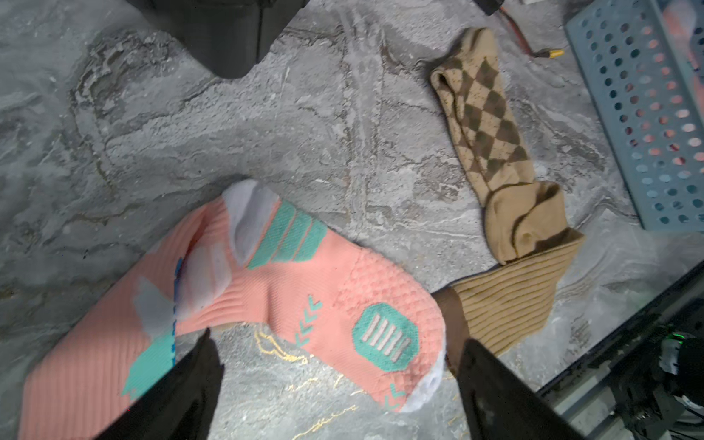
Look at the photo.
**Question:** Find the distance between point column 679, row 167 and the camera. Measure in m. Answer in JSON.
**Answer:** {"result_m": 0.316}

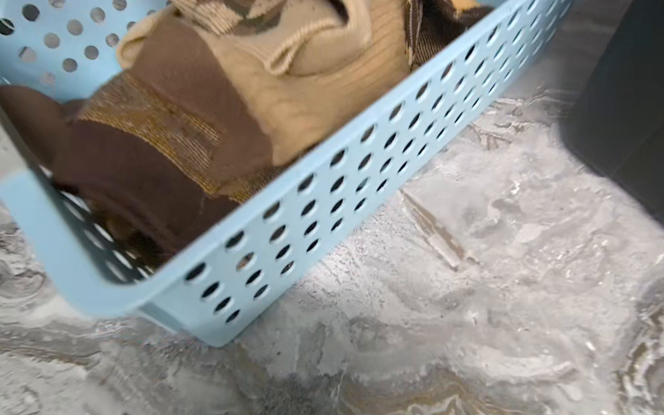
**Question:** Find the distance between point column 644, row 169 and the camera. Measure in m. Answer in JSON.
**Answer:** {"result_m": 0.186}

